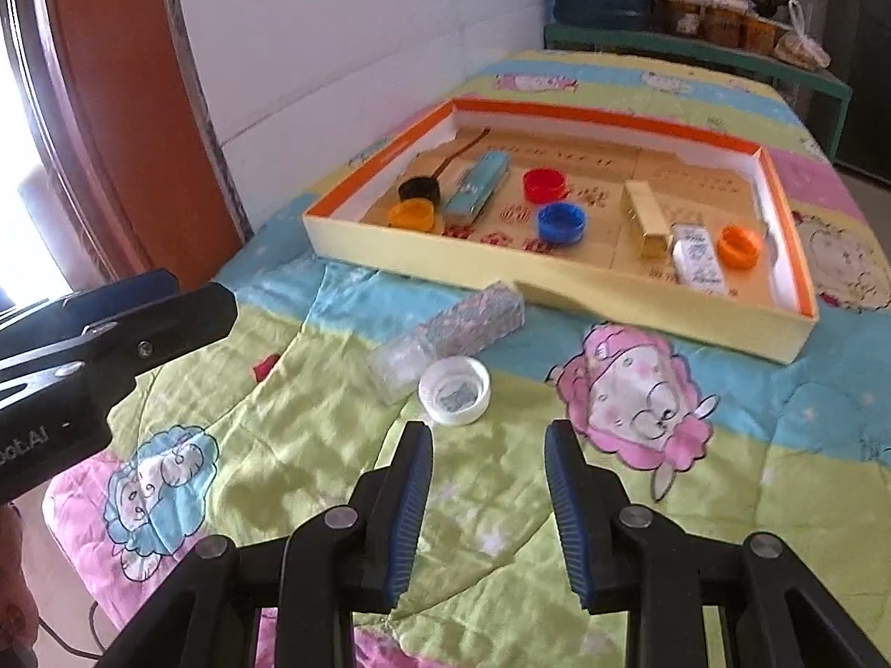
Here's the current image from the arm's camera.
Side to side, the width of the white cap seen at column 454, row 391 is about 1.3 inches.
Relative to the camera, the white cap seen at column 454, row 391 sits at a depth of 7.6 inches.
